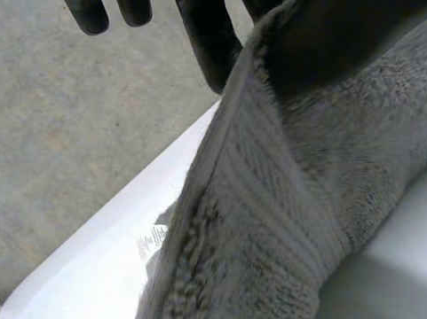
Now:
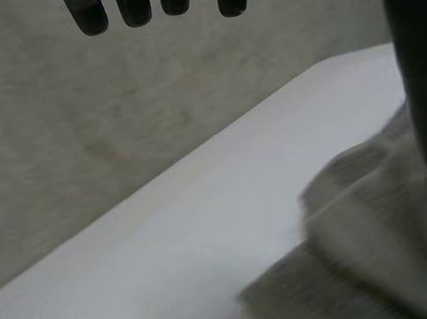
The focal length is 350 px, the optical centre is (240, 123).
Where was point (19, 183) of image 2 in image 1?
[150, 79]
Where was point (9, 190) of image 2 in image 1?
[144, 85]
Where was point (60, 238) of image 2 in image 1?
[188, 122]
